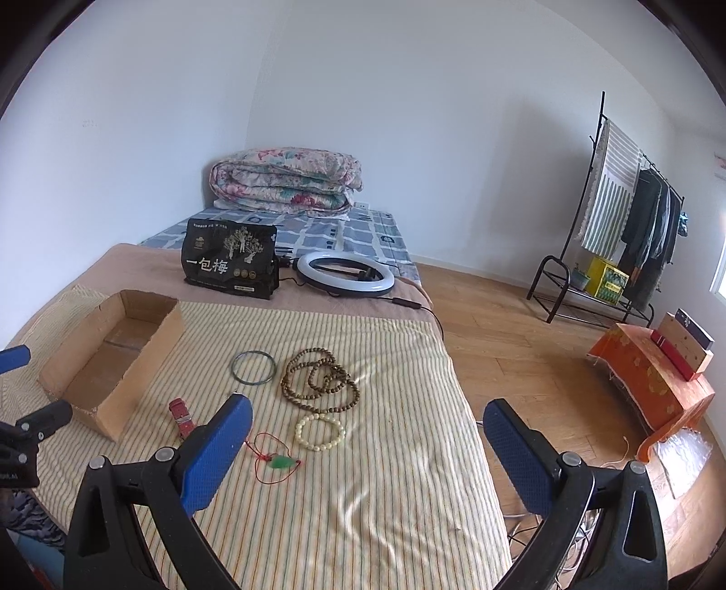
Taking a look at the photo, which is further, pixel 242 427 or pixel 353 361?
pixel 353 361

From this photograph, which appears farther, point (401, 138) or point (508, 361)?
point (401, 138)

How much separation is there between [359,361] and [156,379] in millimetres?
331

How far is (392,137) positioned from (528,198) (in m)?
1.049

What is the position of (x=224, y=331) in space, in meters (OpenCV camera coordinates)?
(-0.250, 0.030, 0.452)

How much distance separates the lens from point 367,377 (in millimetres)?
434

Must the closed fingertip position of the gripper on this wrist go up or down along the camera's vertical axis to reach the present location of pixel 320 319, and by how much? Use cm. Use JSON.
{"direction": "up", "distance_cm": 2.8}

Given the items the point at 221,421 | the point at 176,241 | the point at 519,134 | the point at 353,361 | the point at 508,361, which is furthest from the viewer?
the point at 519,134

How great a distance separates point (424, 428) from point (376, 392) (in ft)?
0.296

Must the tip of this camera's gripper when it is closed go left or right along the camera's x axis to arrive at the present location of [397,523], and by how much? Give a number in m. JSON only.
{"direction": "right", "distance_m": 0.034}

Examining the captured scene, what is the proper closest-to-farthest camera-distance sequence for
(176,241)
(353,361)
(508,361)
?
(353,361) < (176,241) < (508,361)

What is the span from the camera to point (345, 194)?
122.3 cm

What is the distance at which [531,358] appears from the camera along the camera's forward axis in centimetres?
117.1

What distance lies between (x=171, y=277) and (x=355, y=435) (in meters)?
0.578

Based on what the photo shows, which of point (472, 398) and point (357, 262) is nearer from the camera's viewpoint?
point (357, 262)

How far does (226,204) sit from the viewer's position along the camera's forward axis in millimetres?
1184

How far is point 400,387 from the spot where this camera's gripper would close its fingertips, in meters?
0.313

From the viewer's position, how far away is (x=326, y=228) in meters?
1.141

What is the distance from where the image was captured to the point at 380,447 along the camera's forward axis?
1.080ft

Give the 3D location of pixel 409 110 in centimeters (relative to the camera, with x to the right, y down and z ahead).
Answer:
(26.9, -126.6, 137.2)

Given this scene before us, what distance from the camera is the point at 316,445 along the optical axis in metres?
0.311

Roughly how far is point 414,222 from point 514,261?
2.784ft

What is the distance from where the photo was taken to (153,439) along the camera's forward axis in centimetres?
25.0

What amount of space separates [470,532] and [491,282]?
76.49 inches

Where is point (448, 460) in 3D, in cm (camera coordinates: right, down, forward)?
(11.0, 19.4, 32.4)

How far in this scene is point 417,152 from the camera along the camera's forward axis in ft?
5.004

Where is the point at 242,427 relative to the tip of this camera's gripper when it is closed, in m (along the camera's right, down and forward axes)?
(-0.049, 0.008, -0.033)
